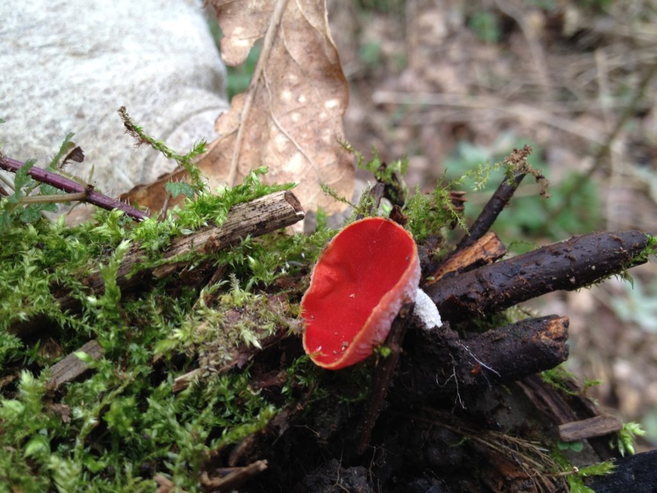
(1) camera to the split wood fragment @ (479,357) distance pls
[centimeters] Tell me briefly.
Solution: I'd estimate 15.7 centimetres.
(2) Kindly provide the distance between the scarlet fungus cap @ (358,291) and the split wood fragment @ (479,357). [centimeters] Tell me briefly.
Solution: It's about 3.0 centimetres.
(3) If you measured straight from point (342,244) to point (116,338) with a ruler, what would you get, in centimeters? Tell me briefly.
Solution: I'd say 5.2 centimetres.
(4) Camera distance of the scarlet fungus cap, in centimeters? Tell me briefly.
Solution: It's roughly 16.3 centimetres from the lens.
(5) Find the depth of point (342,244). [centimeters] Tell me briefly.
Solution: Roughly 16.2 centimetres.
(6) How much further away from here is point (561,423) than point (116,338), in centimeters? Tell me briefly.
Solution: Just about 2.5 centimetres.
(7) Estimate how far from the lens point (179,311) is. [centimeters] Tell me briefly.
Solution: About 15.6 centimetres from the camera.
